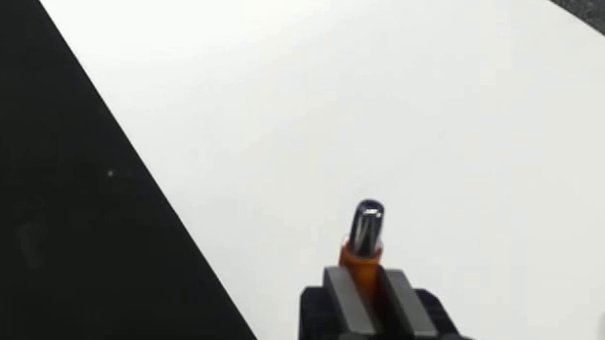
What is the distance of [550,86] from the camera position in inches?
19.15

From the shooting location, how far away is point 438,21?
1.559ft

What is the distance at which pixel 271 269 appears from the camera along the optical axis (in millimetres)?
388

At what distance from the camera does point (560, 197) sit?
0.462m

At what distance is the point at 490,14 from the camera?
19.27 inches

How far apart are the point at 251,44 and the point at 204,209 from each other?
0.369 ft

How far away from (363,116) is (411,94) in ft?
0.129

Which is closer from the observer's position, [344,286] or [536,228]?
[344,286]

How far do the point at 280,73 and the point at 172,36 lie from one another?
0.070 m

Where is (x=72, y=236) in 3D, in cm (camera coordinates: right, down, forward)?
(-12.7, 3.7, 35.9)

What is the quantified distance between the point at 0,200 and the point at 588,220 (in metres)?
0.371

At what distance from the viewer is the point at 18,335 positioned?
33.4cm

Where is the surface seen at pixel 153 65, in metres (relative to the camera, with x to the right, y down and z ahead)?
(-0.090, -0.063, 0.405)

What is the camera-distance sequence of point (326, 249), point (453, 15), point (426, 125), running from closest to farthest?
point (326, 249)
point (426, 125)
point (453, 15)

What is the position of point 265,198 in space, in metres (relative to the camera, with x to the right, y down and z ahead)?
(-0.023, 0.018, 0.401)

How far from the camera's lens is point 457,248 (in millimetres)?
428

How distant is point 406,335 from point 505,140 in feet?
1.151

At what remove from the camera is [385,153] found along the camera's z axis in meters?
0.433

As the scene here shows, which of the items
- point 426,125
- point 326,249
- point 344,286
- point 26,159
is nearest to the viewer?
point 344,286

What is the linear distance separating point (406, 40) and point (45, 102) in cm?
23.6

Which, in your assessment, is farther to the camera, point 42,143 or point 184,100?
point 184,100

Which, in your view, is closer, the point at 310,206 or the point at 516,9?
the point at 310,206

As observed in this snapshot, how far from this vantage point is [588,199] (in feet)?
1.535
